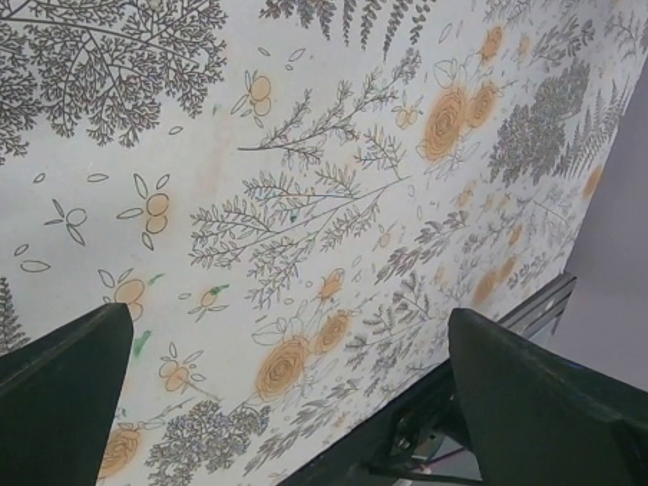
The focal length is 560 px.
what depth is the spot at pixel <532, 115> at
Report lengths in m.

0.432

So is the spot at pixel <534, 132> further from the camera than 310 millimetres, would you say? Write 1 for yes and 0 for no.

1

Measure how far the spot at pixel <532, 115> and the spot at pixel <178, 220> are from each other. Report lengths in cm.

31.6

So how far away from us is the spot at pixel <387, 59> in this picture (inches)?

10.8

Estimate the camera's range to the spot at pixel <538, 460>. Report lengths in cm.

9.7

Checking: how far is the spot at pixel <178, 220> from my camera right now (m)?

0.217

